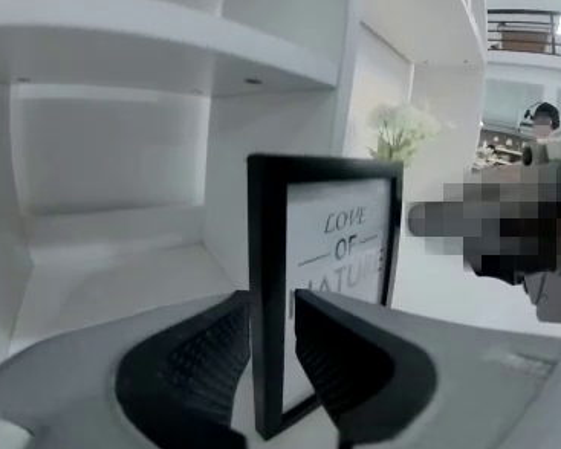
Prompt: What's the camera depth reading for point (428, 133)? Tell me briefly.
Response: Roughly 0.403 meters from the viewpoint.

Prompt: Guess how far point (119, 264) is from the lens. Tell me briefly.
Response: The depth is 0.288 meters.

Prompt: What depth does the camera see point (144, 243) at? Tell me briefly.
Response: 0.311 meters.

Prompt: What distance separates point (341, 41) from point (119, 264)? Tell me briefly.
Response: 0.361 meters

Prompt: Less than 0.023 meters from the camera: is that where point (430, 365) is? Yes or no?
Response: no

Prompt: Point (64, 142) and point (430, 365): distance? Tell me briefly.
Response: About 0.366 meters.

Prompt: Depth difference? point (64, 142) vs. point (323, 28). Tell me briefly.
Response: 0.083 meters.

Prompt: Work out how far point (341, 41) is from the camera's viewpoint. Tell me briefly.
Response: Approximately 0.118 meters.

